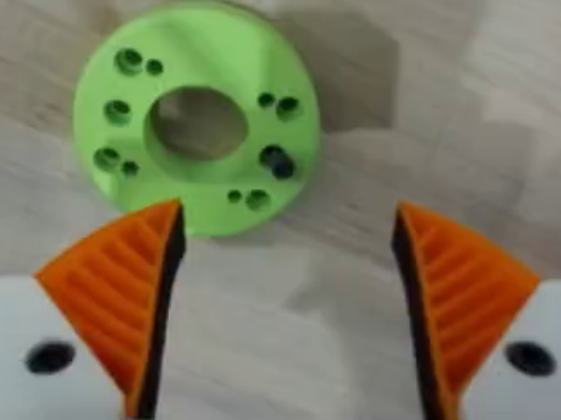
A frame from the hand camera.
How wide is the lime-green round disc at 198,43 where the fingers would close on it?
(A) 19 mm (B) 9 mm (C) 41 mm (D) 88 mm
(D)
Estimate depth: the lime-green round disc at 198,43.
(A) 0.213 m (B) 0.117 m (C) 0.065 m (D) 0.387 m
(A)
